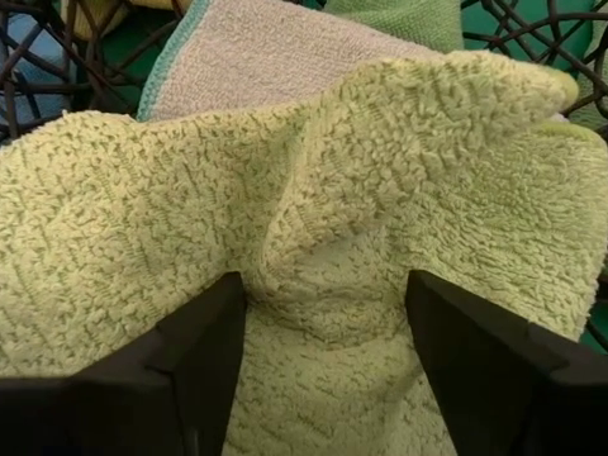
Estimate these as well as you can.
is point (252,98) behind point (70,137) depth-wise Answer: yes
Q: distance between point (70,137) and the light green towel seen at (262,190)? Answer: 4.9 centimeters
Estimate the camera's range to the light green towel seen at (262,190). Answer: 10.5 centimeters
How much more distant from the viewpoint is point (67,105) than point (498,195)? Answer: 7.0 centimeters
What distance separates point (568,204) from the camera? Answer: 11.5 centimeters
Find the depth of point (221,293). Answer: 8.9 centimeters
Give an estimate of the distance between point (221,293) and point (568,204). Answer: 9.6 centimeters
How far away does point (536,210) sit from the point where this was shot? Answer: 11.5 centimeters
